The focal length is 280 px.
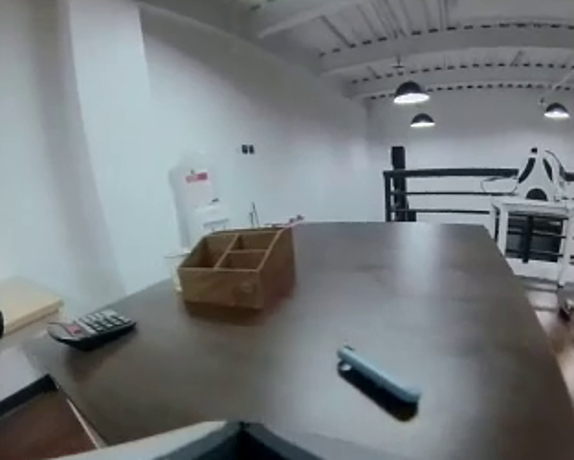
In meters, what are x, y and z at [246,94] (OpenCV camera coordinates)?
(-0.406, -1.511, 3.015)

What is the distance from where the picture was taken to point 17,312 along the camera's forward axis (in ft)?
1.809

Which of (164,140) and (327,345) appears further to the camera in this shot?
(164,140)

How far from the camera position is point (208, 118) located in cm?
254.4

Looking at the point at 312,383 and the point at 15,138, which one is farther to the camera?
the point at 15,138

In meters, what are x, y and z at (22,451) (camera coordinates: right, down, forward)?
(-1.342, 1.087, 0.734)

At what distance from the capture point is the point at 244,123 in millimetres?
2979

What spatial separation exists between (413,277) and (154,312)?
1.654 feet

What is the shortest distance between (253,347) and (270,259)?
0.591 ft

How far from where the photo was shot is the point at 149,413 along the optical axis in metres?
0.217

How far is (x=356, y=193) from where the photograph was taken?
5.717m

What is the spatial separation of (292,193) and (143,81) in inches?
92.07

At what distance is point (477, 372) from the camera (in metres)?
0.242

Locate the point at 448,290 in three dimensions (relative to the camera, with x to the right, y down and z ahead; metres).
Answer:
(0.280, 0.093, 0.449)

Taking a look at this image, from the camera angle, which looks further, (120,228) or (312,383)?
(120,228)

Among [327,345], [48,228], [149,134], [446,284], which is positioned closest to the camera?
[327,345]

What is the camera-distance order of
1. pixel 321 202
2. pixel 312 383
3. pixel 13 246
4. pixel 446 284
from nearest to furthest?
1. pixel 312 383
2. pixel 446 284
3. pixel 13 246
4. pixel 321 202

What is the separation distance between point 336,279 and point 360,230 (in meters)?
0.530

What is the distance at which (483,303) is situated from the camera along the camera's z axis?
1.280ft

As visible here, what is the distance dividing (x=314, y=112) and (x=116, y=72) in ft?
10.694

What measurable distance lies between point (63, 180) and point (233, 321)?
172.9 cm

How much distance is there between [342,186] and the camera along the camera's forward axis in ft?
16.700

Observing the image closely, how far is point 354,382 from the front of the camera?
25.4cm
